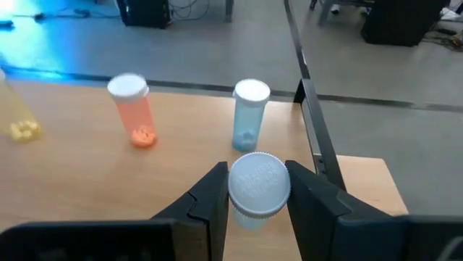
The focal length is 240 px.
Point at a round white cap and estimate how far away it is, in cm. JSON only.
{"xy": [259, 183], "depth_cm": 9.7}
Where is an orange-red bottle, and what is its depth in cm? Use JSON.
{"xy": [127, 87], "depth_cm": 16.8}
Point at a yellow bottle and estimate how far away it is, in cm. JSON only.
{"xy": [19, 127], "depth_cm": 20.3}
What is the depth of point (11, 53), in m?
2.047
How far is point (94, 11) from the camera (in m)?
2.732
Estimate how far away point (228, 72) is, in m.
2.098
